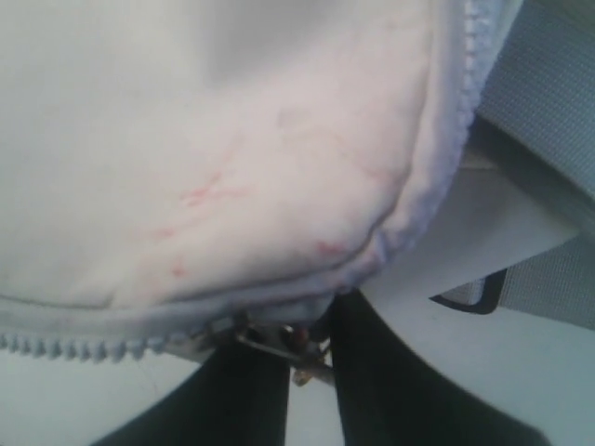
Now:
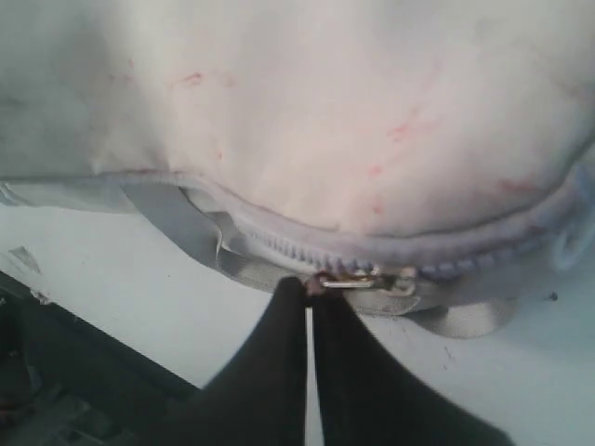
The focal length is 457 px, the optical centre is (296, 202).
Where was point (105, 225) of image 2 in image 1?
out of view
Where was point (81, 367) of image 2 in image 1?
out of view
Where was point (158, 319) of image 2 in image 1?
out of view
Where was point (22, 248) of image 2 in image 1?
out of view
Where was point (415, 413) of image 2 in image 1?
on the gripper
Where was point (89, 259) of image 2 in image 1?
out of view
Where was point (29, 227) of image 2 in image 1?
out of view
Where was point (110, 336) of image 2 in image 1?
out of view
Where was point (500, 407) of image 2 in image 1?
out of view
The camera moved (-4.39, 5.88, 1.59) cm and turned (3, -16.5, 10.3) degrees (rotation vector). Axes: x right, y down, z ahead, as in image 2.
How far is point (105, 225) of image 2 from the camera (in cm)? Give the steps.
In image 1: out of view, so can't triangulate
Depth by eye ≈ 38.6 cm
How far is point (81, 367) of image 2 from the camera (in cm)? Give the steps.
In image 1: out of view, so can't triangulate
Depth by eye ≈ 50.2 cm
